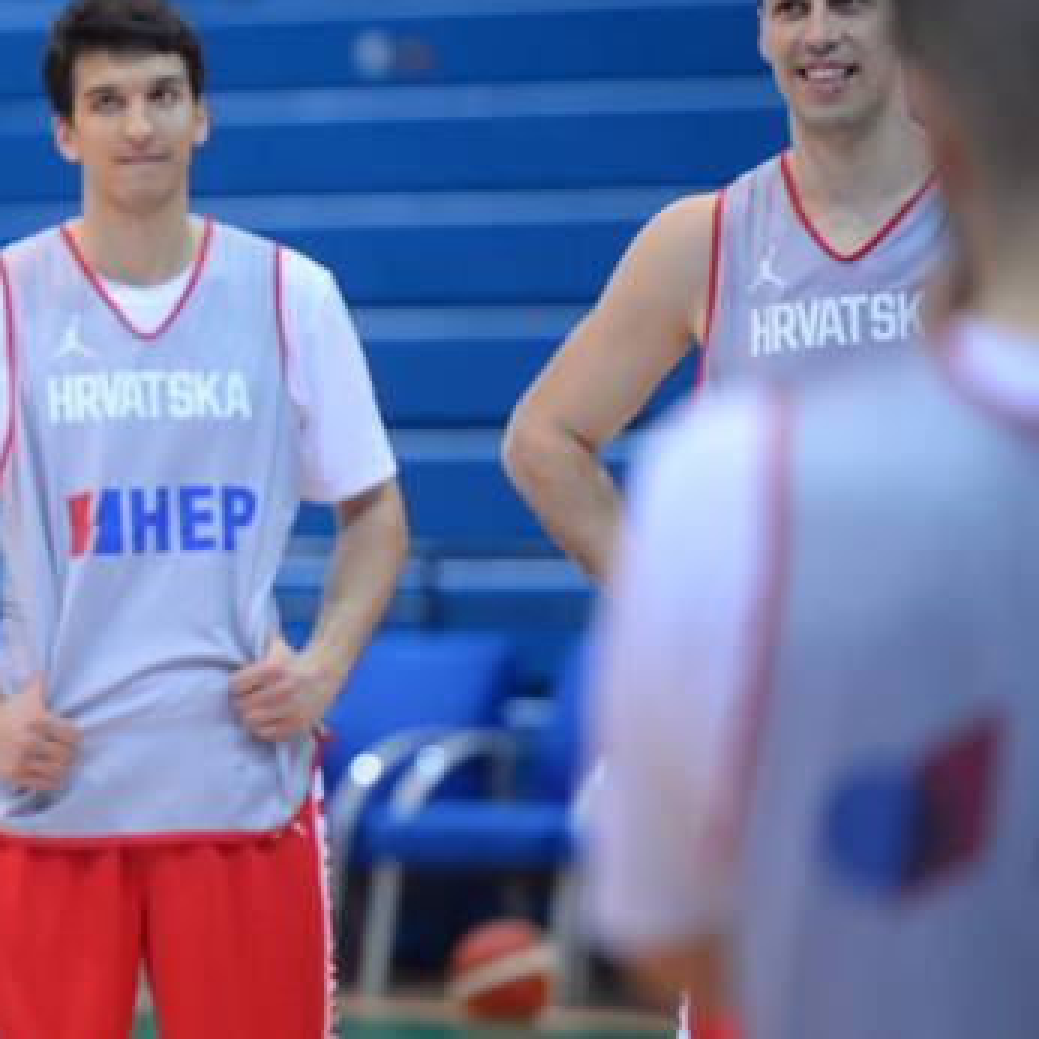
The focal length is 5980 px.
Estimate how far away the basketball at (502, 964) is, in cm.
1502.3
